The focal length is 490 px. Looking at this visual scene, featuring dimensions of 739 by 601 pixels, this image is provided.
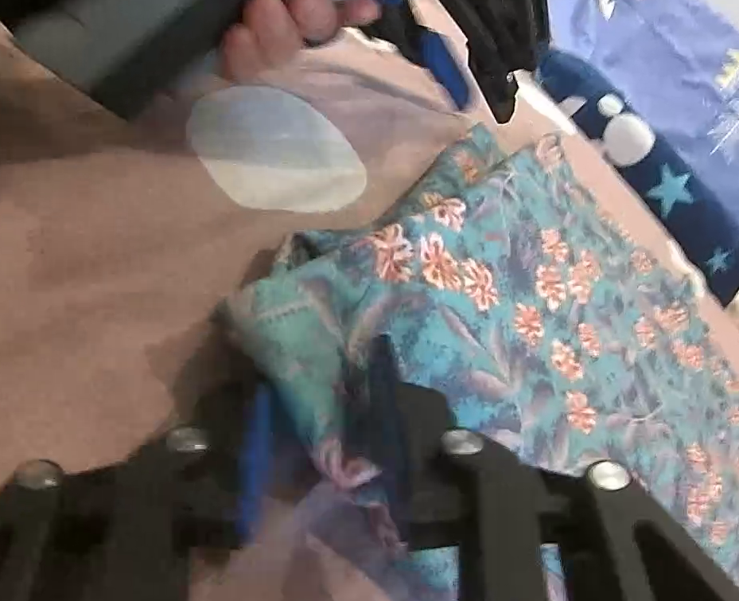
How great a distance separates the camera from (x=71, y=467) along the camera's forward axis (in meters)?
0.080

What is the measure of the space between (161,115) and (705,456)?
30.3 cm

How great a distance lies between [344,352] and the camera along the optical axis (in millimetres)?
116

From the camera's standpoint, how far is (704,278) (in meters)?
0.425

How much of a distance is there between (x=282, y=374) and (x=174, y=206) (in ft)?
0.191

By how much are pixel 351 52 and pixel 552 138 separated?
13.8 centimetres

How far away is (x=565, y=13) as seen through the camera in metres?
0.884

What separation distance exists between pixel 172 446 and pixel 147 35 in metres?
0.091

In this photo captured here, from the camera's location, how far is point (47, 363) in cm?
8.8

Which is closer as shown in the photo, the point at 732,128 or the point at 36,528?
the point at 36,528

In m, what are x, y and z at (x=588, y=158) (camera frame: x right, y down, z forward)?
(0.183, -0.109, 0.363)

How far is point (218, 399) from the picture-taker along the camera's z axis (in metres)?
0.095

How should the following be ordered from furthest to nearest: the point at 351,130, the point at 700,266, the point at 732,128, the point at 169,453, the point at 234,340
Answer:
the point at 732,128
the point at 700,266
the point at 351,130
the point at 234,340
the point at 169,453

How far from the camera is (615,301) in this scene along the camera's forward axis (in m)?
0.225

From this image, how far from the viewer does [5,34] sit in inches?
4.80

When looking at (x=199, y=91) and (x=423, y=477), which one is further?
(x=199, y=91)

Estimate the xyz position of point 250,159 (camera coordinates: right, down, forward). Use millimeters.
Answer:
(-38, -45, 151)

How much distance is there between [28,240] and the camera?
97mm

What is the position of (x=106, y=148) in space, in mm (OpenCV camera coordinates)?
(-77, -43, 123)

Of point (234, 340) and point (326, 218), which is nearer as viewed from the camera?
point (234, 340)

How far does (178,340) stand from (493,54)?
163mm

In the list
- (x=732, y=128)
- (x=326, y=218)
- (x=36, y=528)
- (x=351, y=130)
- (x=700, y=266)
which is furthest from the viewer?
(x=732, y=128)

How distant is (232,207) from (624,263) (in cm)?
22.9
